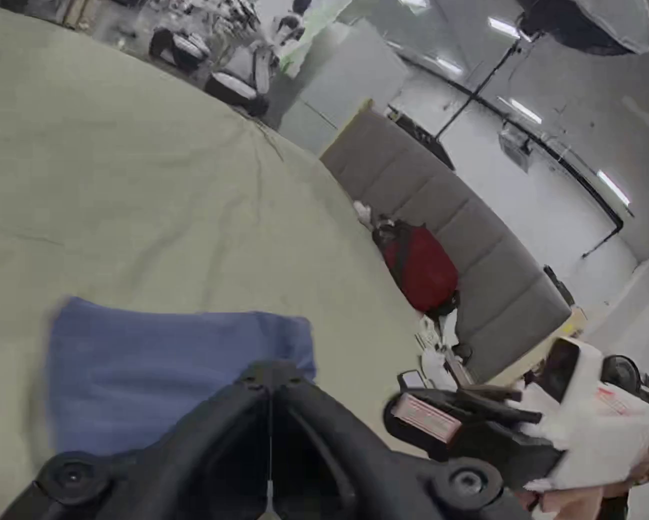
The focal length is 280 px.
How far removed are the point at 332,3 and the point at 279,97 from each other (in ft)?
5.358

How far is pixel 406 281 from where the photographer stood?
0.782 metres

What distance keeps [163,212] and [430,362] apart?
560 millimetres

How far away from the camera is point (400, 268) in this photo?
801mm

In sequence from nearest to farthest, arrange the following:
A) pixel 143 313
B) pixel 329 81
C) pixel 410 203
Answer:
pixel 143 313
pixel 410 203
pixel 329 81

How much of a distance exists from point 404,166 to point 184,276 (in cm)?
92.9

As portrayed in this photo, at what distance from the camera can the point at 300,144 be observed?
3.261 m

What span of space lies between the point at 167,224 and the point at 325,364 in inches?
9.89

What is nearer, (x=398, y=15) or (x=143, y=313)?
(x=143, y=313)

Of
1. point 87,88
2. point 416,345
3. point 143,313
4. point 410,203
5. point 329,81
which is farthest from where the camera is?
point 329,81

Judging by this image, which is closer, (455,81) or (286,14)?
(286,14)

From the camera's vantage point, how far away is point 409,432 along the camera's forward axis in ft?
0.480

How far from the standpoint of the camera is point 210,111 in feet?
2.248

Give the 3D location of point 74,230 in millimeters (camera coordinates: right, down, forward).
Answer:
(-219, -23, 184)

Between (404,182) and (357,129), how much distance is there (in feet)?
1.151

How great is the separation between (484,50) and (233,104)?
623.2cm

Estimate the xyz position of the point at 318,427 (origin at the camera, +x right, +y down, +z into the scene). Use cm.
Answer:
(0.0, 4.6, 7.0)

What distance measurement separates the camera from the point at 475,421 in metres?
0.135

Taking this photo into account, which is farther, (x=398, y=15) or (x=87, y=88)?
(x=398, y=15)

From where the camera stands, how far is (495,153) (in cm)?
506.6

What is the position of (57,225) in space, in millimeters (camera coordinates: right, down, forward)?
(-230, -27, 171)

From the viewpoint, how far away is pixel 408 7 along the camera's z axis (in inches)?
201.76

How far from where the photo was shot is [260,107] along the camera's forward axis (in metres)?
2.642
